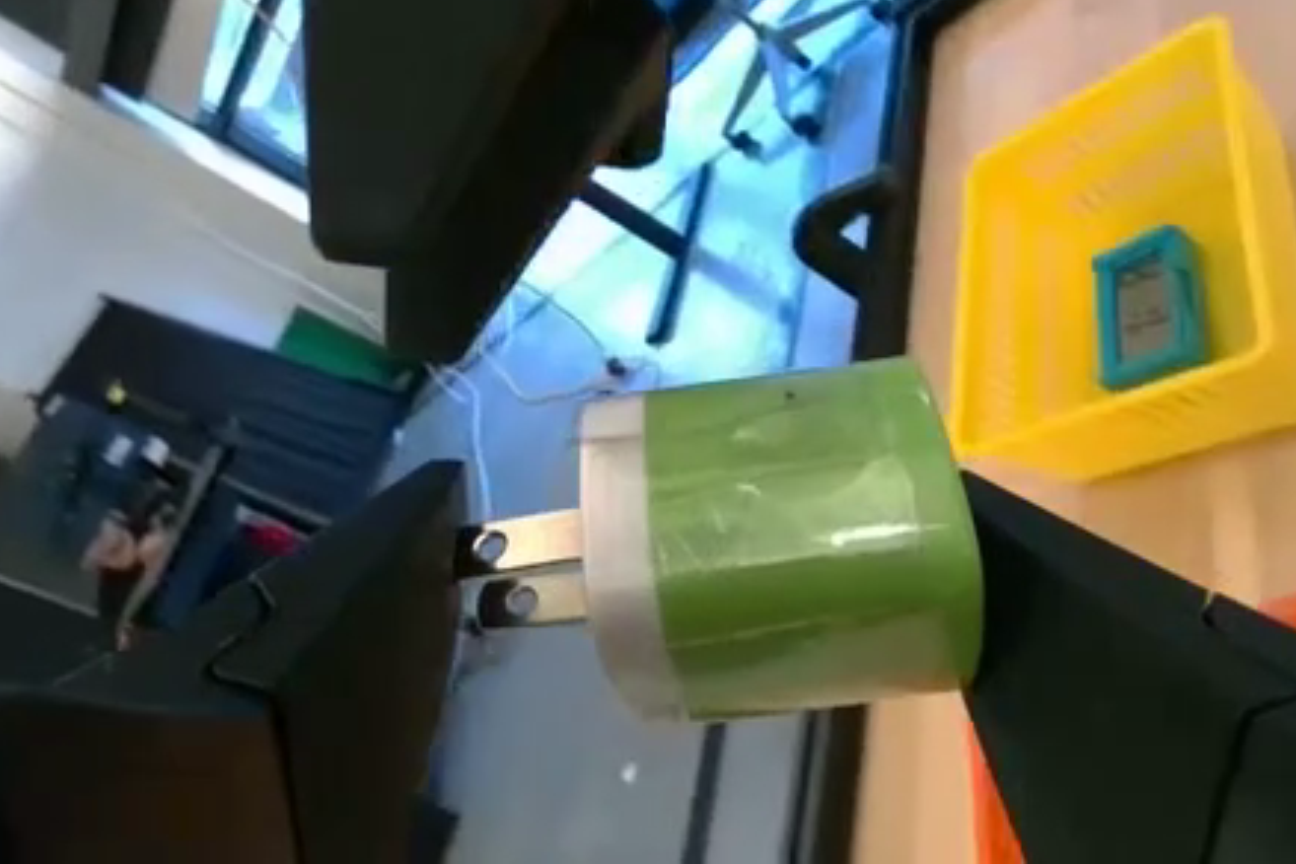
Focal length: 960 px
A grasp on the green block requires a jaw opening of about 3.2 centimetres.
The longest visible dimension of the green block is 4.5 centimetres.
Between the yellow bin and the green block, the one that comes first in depth is the green block.
The yellow bin at (1043, 267) and the green block at (776, 534) are 37.4 centimetres apart.
